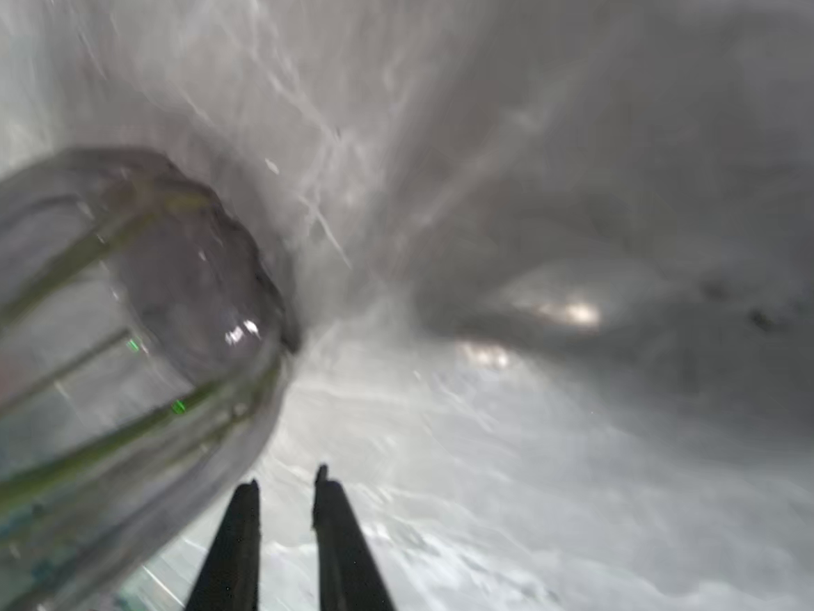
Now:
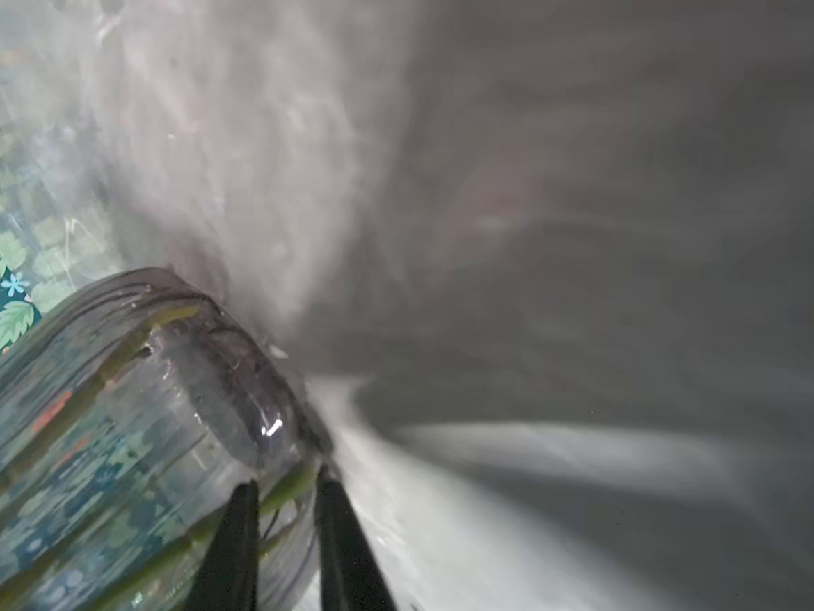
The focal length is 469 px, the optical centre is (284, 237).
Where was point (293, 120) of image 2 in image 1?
[50, 10]
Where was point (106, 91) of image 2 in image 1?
out of view
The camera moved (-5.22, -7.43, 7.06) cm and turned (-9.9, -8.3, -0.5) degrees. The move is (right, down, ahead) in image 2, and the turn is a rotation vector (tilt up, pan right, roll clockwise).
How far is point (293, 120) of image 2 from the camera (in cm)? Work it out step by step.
Match in image 1: (50, 10)
Lens distortion: small, but non-square pixels can throw off triangulation
Depth by eye ≈ 6.8 cm
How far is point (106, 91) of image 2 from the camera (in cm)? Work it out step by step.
Match in image 1: out of view, so can't triangulate
Depth by eye ≈ 11.0 cm
